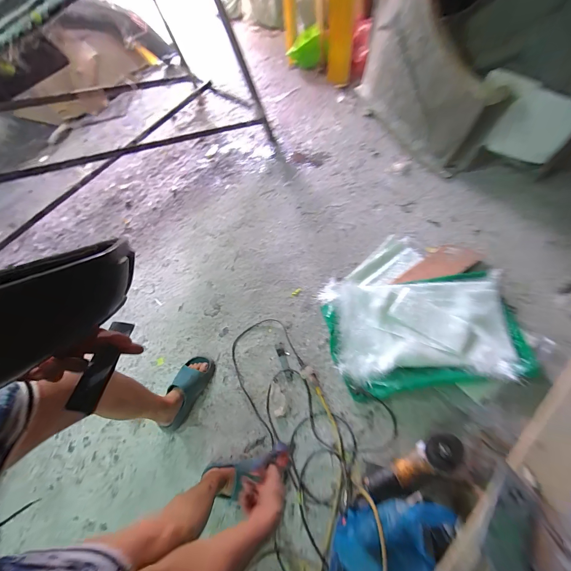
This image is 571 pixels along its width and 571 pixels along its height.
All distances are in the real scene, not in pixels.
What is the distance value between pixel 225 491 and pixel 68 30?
2.323 metres

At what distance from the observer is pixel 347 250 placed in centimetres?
118.4

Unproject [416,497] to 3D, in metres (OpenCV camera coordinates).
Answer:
(0.345, 0.554, 0.753)

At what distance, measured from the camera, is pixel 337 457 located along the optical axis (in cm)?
89.4

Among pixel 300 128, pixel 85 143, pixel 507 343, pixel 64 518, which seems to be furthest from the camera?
pixel 85 143

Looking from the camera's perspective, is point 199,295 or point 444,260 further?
point 199,295

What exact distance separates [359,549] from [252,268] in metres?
0.944

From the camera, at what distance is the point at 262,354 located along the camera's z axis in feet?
3.571

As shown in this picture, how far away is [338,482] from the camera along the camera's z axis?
867 mm

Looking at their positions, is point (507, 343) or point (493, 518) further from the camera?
point (507, 343)

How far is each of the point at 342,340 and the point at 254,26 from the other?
7.017 ft

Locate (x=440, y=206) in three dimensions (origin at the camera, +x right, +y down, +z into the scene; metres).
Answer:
(0.635, -0.324, 1.167)

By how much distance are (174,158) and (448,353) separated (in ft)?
5.183

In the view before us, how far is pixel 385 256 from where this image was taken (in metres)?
1.116

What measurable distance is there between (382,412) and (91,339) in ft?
2.680

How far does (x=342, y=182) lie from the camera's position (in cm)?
132.9

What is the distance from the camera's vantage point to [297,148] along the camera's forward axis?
58.33 inches

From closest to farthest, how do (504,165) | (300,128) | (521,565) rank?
1. (521,565)
2. (504,165)
3. (300,128)

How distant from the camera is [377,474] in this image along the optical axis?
0.825 metres

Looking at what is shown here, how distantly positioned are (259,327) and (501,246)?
929 millimetres

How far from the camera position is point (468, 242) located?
105.6 centimetres

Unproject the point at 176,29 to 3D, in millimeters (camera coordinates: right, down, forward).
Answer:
(-554, -1328, 1594)
